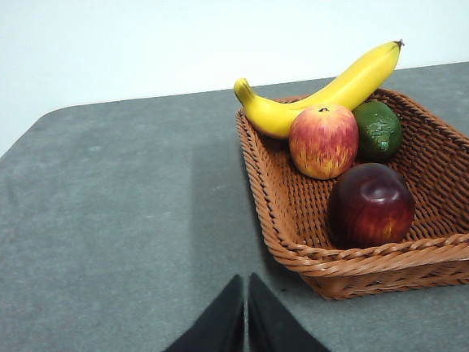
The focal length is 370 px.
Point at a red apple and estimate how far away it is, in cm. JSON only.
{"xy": [324, 134], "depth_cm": 34.3}
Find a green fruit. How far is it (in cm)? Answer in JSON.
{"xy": [379, 122], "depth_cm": 37.4}
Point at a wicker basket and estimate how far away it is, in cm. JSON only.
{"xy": [450, 246], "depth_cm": 21.3}
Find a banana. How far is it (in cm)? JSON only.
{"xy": [271, 117], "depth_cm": 39.1}
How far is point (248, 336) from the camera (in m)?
0.240
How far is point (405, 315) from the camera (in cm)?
24.9
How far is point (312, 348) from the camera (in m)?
0.078
